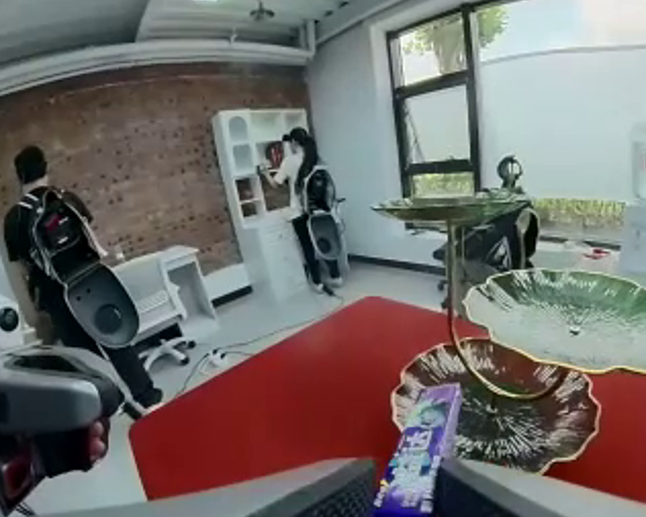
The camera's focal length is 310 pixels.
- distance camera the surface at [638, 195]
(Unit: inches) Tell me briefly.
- The camera is separated from the surface at [638, 195] by 49.3 in.
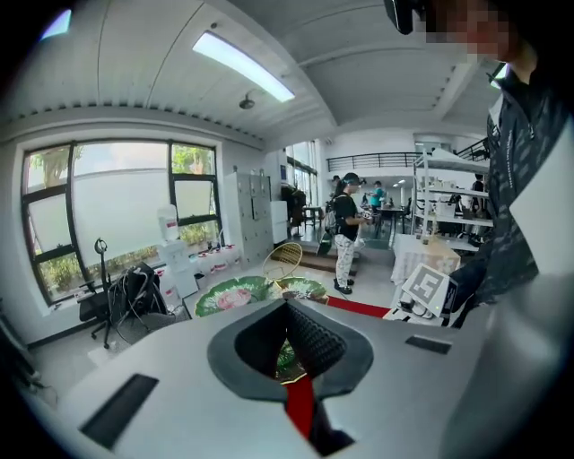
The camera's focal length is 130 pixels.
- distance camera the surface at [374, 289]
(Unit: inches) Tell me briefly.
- The camera is separated from the surface at [374, 289] by 66.0 in.
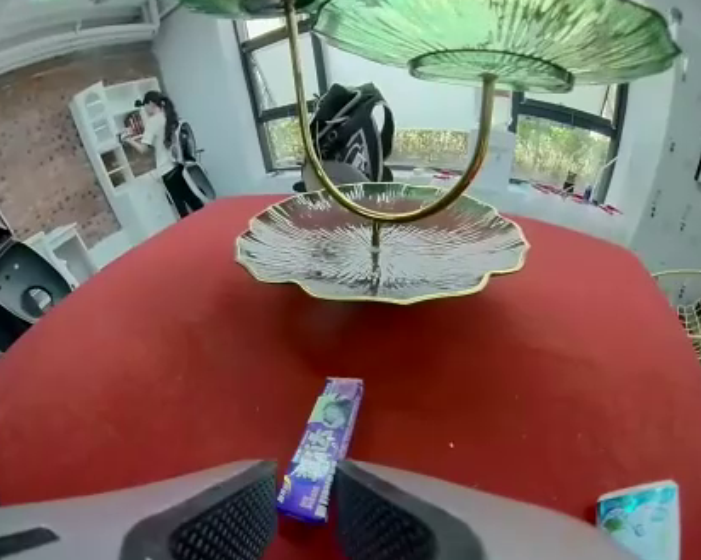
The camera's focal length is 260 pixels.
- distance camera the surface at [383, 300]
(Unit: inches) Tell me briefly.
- The camera is separated from the surface at [383, 300] by 5.4 in.
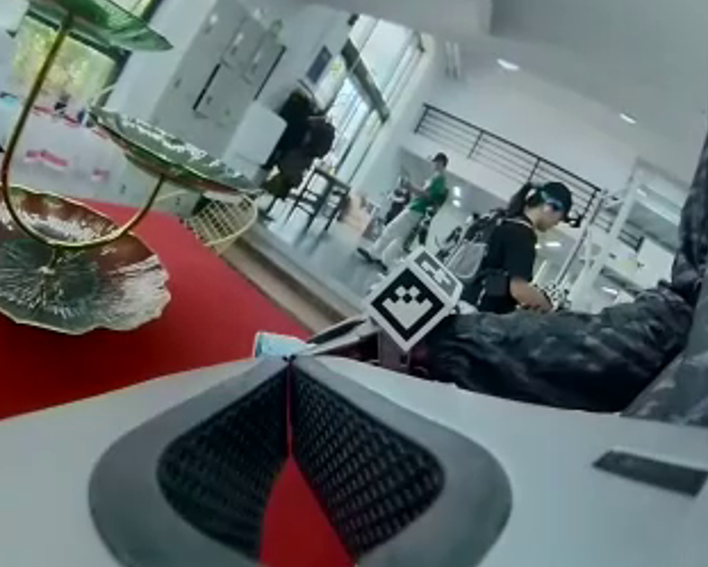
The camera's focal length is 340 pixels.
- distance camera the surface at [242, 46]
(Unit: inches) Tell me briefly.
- The camera is separated from the surface at [242, 46] by 84.5 in.
